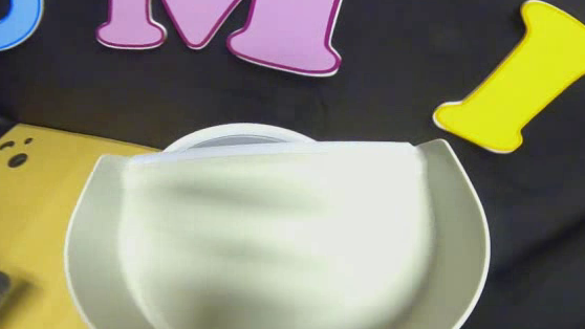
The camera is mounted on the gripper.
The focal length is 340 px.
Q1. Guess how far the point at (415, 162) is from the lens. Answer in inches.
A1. Roughly 7.5 inches.

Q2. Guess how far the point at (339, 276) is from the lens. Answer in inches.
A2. Roughly 6.5 inches.

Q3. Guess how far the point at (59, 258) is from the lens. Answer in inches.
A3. Roughly 17.3 inches.

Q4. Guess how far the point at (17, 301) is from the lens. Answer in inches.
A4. Roughly 13.9 inches.

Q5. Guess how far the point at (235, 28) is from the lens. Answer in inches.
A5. Roughly 16.4 inches.

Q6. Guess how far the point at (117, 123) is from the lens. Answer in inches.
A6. Roughly 24.1 inches.

